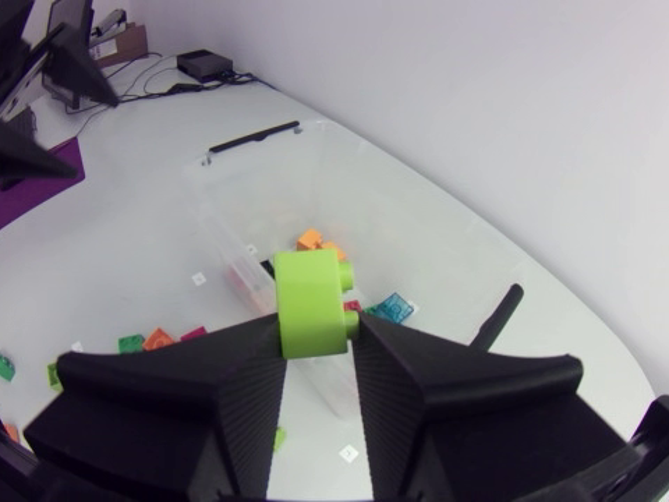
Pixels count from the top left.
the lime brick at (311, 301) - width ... 2cm.
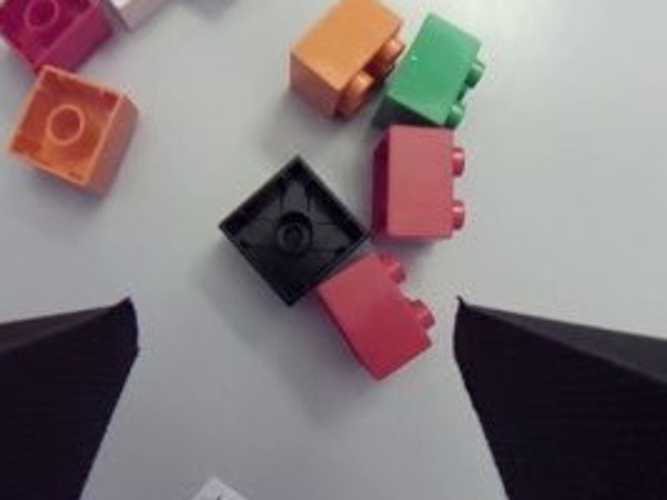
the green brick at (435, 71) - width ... 2cm.
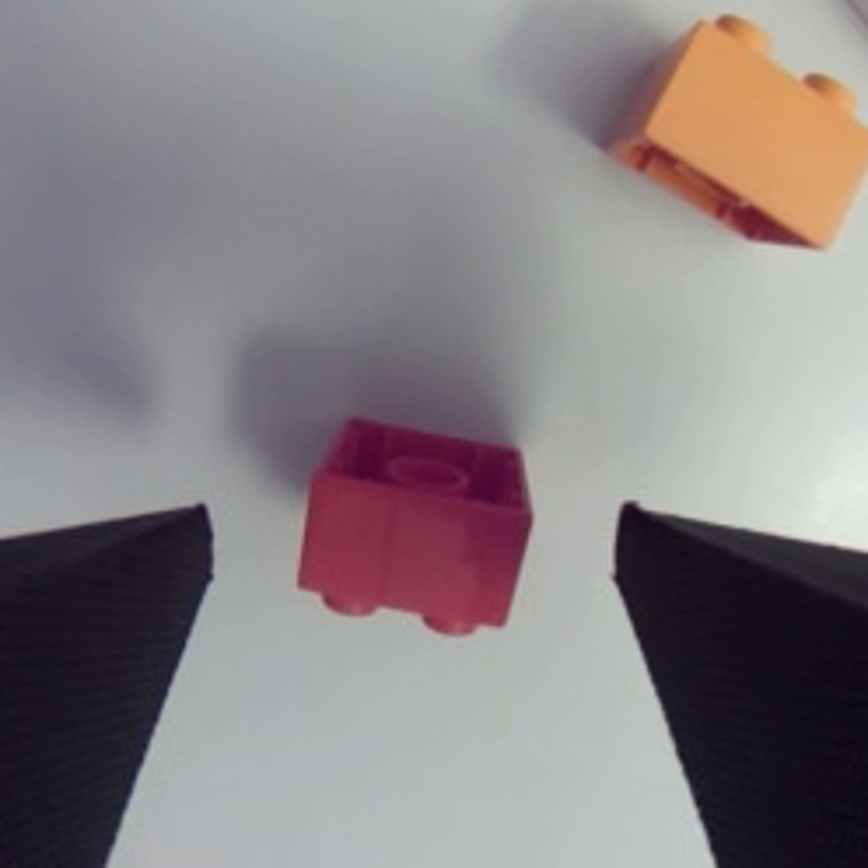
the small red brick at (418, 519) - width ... 3cm.
